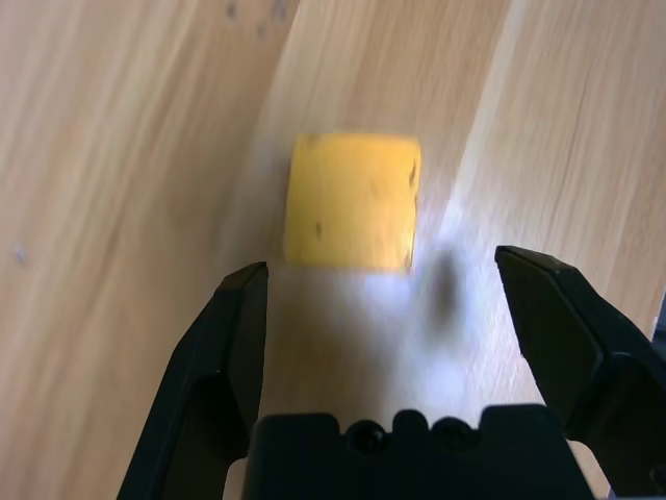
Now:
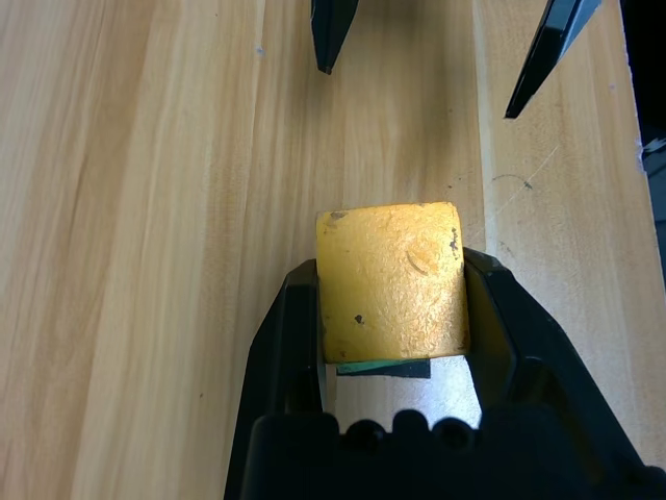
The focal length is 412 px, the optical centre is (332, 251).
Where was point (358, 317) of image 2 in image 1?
moved
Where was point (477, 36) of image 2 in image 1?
out of view
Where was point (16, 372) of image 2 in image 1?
out of view
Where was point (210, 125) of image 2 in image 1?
out of view
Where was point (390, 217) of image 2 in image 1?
moved
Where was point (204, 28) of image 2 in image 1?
out of view
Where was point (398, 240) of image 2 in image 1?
moved
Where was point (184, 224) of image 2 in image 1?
out of view
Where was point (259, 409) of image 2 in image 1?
on the gripper
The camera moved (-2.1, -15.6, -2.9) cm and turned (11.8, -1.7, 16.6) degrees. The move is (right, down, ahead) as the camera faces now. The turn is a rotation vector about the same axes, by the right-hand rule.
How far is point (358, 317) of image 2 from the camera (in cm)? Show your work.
Match in image 1: it moved, so can't triangulate
Depth ≈ 11.0 cm
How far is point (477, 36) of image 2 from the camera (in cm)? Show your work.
Match in image 1: out of view, so can't triangulate
Depth ≈ 25.4 cm
